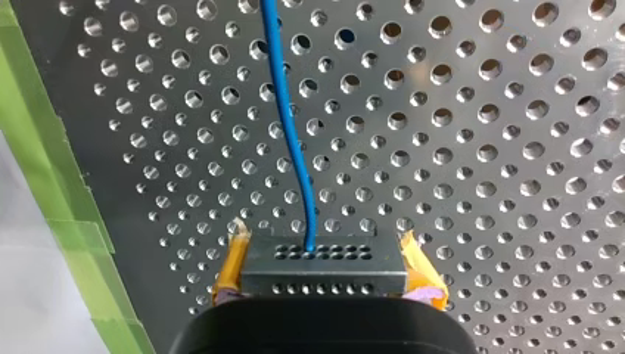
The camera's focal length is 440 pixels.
Q1. does the dark connector @ (325, 270) sit further than 3 inches away from the lens
A. No
B. Yes
A1. B

Q2. ok so the spot at (267, 180) and the spot at (310, 283), which one is further away from the camera in this shot
A. the spot at (267, 180)
B. the spot at (310, 283)
A2. A

Q3. Can you tell me which is farther away, the spot at (37, 173) or the spot at (591, 267)?
A. the spot at (37, 173)
B. the spot at (591, 267)
A3. A

Q4. Am I right that the spot at (381, 216) is closer to the camera than the spot at (501, 98), or not?
A. Yes
B. No
A4. B

Q5. What's the camera depth reading for the spot at (238, 185)?
A. 9.9 inches
B. 24.1 inches
C. 15.4 inches
D. 6.3 inches
A5. A

Q6. Find the real distance, not the image one, between the spot at (37, 173) and the dark connector @ (325, 270).
A. 18.7 inches
B. 4.6 inches
C. 9.3 inches
D. 2.3 inches
A6. C

Q7. Please compute the straight-line distance between the spot at (501, 98) and the spot at (238, 185).
A. 9.0 inches
B. 5.6 inches
A7. B

